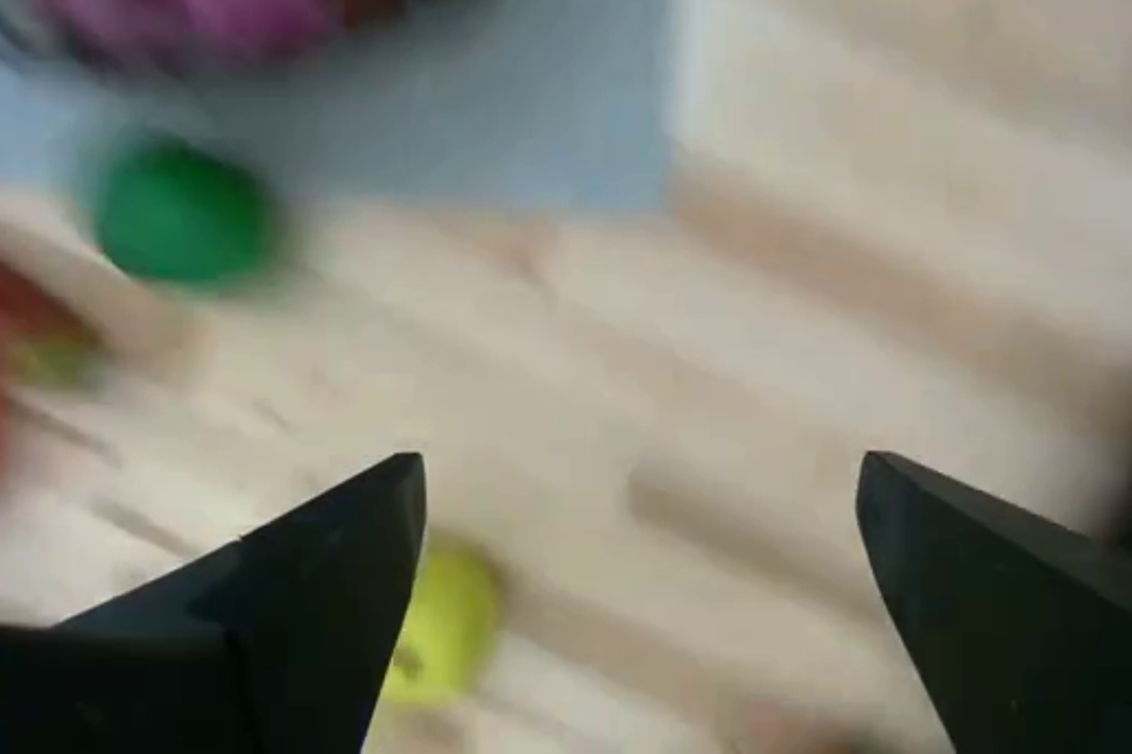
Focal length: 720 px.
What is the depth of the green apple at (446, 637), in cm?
32.2
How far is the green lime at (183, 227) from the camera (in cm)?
30.0
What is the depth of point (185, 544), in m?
0.372
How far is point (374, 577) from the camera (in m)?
0.086
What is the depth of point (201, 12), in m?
0.241
